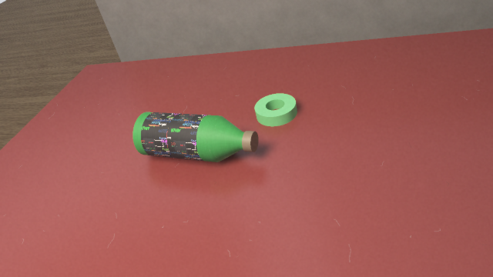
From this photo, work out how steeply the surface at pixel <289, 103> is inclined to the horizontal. 0°
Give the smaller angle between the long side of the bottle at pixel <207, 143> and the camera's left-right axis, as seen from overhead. 21°
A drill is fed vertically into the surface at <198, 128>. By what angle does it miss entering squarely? 28°
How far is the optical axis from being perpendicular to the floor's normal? 36°
